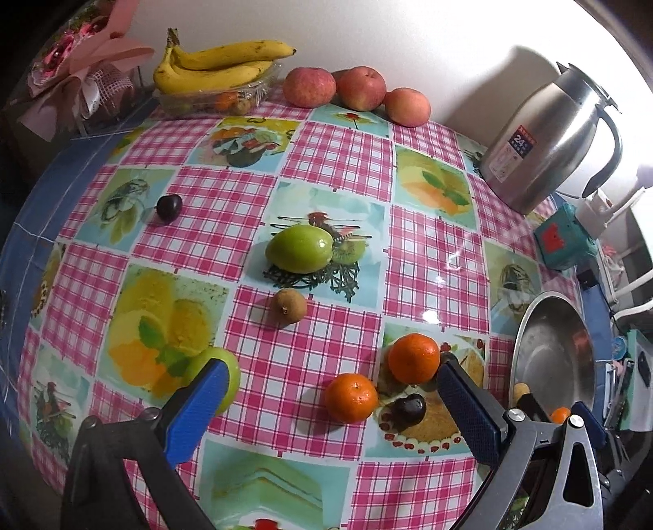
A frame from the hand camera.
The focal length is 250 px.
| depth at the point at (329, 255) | 193 mm |
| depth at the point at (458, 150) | 333 mm |
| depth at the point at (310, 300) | 202 mm |
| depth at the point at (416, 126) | 322 mm |
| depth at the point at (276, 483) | 143 mm |
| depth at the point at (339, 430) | 168 mm |
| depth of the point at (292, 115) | 294 mm |
